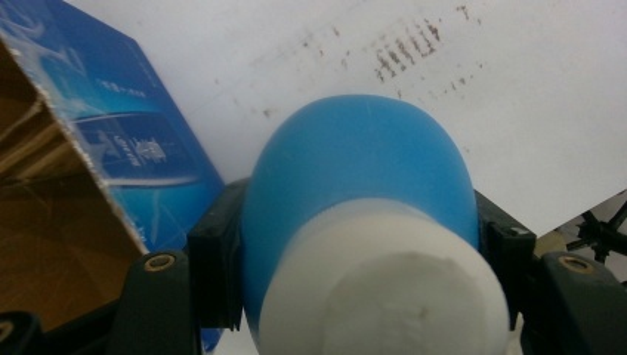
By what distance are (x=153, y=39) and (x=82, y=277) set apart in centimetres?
22.3

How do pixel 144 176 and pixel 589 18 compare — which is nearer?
pixel 144 176

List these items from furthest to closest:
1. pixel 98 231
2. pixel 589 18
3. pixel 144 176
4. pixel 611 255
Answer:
pixel 611 255 > pixel 589 18 > pixel 98 231 > pixel 144 176

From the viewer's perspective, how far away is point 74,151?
238 millimetres

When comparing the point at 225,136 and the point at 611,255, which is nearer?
the point at 225,136

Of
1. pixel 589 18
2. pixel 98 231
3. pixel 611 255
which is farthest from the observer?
pixel 611 255

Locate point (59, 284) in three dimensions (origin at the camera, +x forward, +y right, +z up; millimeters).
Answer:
(217, -173, -73)

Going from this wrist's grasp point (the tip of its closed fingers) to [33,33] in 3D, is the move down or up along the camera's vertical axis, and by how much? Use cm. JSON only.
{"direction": "up", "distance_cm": 8.5}

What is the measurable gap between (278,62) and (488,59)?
0.206 meters

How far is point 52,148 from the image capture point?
21.3cm

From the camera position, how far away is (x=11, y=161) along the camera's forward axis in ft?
0.648

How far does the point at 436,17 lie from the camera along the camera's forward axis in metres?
0.308

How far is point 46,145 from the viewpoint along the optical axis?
0.204m

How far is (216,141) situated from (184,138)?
1.53 inches

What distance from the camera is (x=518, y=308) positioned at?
3.04 inches

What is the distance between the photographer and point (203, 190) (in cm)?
26.9

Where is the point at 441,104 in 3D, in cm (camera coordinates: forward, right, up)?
(31.9, 12.7, 7.4)

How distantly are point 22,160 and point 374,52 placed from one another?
292mm

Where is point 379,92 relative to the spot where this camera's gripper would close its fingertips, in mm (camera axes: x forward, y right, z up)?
(204, 55, 92)

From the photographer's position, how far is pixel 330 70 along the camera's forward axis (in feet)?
1.033

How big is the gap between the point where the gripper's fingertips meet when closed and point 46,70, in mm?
168

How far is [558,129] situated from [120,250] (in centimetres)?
43.4

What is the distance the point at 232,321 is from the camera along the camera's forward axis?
0.078 m

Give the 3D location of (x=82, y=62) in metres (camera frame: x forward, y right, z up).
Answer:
(0.200, -0.145, 0.072)

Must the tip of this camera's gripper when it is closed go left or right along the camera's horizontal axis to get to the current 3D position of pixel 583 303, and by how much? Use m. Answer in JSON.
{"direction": "right", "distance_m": 0.039}

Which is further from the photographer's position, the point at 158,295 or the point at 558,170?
the point at 558,170

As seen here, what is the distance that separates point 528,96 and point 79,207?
425mm
